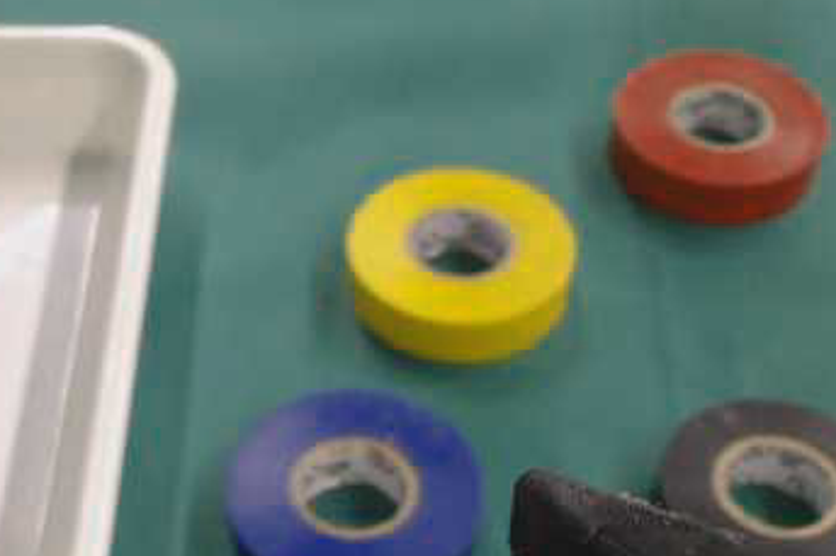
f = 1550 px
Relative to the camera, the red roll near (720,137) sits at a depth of 56 cm.
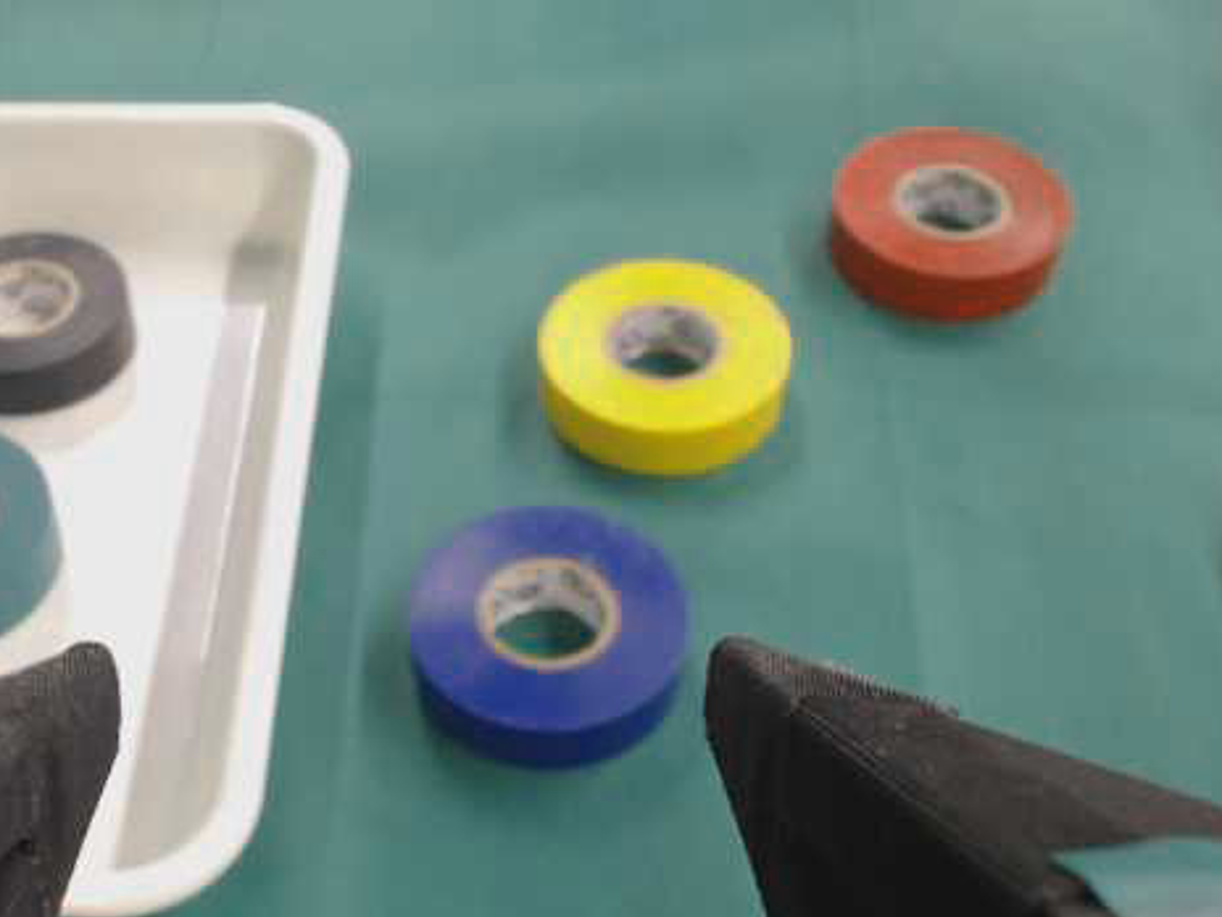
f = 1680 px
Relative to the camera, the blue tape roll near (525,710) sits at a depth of 42 cm.
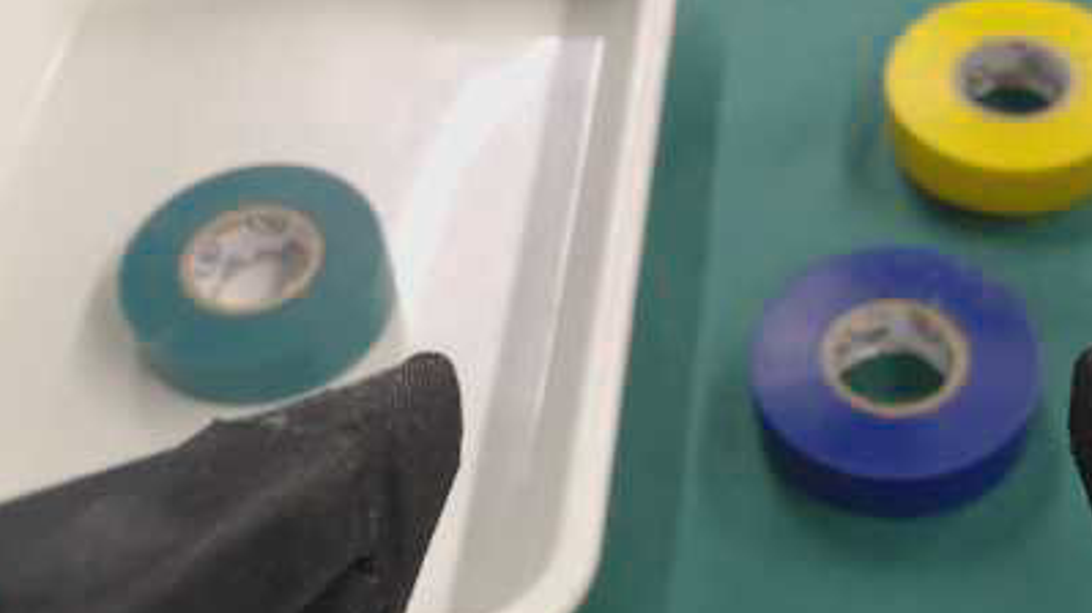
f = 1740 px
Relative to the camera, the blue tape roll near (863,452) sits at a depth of 43 cm.
